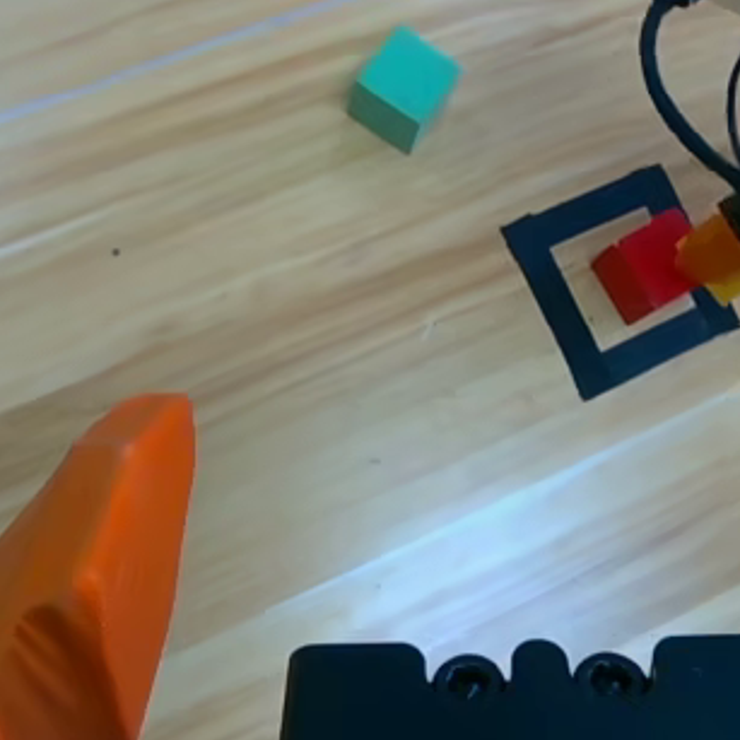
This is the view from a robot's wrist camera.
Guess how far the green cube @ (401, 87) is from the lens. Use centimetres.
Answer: 47.2
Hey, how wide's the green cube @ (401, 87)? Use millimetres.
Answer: 43
